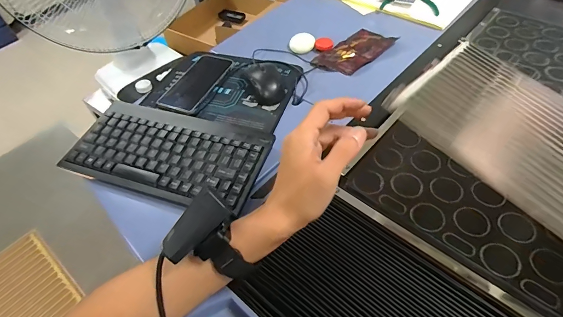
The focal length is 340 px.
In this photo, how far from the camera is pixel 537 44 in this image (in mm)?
673

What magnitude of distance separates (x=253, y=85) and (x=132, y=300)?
406 mm

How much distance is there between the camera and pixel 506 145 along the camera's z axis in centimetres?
36.5

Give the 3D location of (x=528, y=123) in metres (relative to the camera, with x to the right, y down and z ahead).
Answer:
(0.306, -0.043, 0.416)

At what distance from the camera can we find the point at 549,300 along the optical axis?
14.18 inches

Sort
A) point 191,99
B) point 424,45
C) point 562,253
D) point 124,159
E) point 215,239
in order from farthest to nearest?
point 424,45, point 191,99, point 124,159, point 562,253, point 215,239

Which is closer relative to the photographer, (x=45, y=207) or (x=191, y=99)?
(x=191, y=99)

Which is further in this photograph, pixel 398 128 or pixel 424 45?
pixel 424 45

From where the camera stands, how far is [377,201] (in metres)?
0.454

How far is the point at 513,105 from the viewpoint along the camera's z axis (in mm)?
435

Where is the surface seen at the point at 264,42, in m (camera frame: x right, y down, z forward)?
(-0.036, -0.253, 0.733)

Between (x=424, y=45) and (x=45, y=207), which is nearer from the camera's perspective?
(x=424, y=45)

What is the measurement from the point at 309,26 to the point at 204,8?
769mm

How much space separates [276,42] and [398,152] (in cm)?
39.1

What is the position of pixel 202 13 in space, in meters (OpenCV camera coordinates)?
(-0.322, -0.593, 1.376)

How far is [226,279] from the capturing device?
0.342m

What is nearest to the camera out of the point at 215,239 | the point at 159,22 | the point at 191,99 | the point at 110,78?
the point at 215,239

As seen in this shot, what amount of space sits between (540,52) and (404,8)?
0.286m

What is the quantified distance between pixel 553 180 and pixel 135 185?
49.4cm

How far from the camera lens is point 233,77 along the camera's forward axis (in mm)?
648

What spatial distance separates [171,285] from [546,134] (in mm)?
468

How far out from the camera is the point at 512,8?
1.141 m

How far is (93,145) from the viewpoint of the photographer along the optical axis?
1.682 ft
